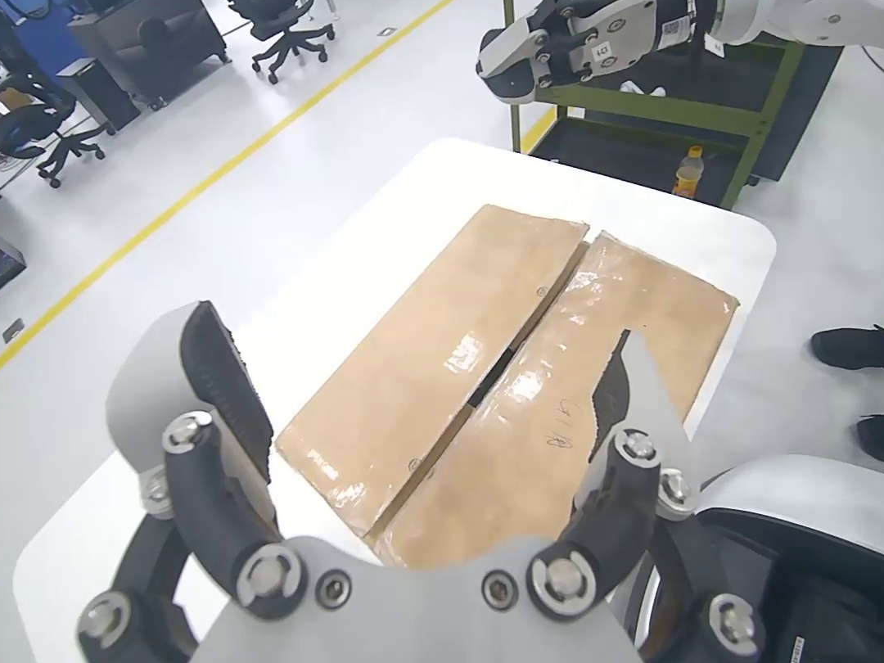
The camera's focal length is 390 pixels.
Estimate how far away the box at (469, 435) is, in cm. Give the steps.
Real span ~ 30.7 cm
Endpoints: (370, 545), (638, 251)
Span in pixels = sqrt((638 - 370)**2 + (545 - 251)**2) = 398 px
Depth = focal length * real span / span in pixels = 390 * 30.7 / 398 = 30.1 cm
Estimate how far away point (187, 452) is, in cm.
7.2
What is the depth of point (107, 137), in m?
2.889
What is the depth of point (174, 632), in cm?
6.4
